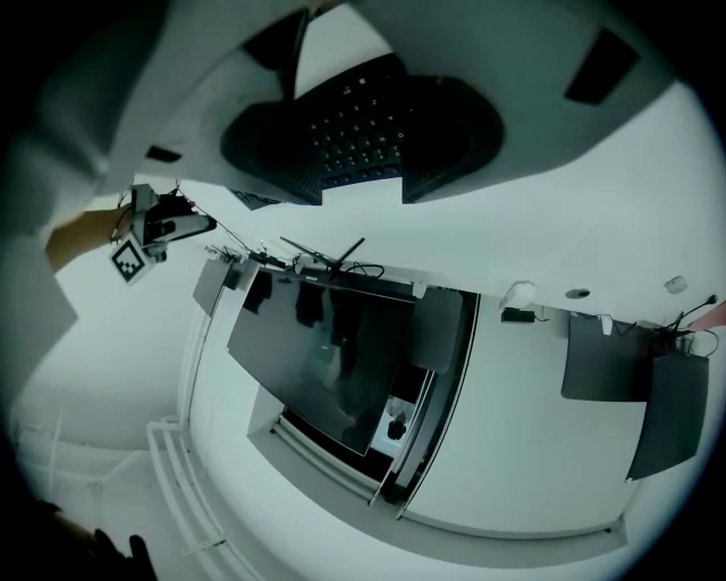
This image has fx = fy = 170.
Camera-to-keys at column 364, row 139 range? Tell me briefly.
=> That's 14.7 centimetres.
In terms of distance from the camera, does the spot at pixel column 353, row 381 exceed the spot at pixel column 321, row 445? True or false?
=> false
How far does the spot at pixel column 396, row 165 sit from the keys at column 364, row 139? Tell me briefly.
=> The distance is about 4.6 centimetres.
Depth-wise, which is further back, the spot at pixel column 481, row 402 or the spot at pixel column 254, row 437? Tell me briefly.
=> The spot at pixel column 254, row 437 lies farther out.
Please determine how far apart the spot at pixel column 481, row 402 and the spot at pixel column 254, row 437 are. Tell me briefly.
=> Looks like 115.5 centimetres.
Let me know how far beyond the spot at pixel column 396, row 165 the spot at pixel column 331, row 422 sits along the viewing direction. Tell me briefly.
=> 15.4 centimetres behind.
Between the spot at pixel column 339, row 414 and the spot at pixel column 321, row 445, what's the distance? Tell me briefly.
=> About 72.7 centimetres.
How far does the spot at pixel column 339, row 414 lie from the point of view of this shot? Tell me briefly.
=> Maybe 32.5 centimetres.
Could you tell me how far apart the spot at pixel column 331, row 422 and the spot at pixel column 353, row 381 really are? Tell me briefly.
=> Estimated: 11.0 centimetres.
